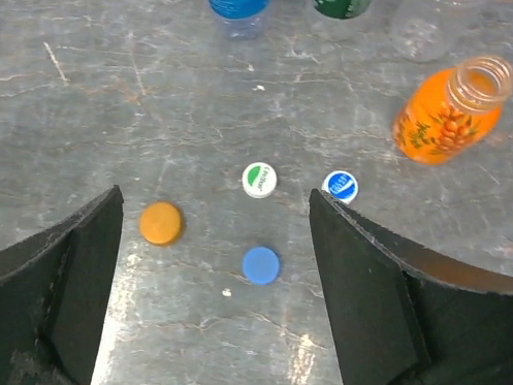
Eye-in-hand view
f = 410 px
Query: If a divider is placed between the bottle located at (x=453, y=110) and the round orange plastic screw cap located at (x=159, y=224), on which side of it in the image does the bottle located at (x=453, y=110) end up, left or right?
Result: Right
Query: Going from the top of the image toward the bottom, which do you get to later: the round orange plastic screw cap located at (x=159, y=224) or the bottle located at (x=453, y=110)?
Result: The round orange plastic screw cap
Query: Does a band rising from the image's bottom edge touch the bottle located at (x=453, y=110) before it touches the round orange plastic screw cap located at (x=159, y=224)?
Result: No
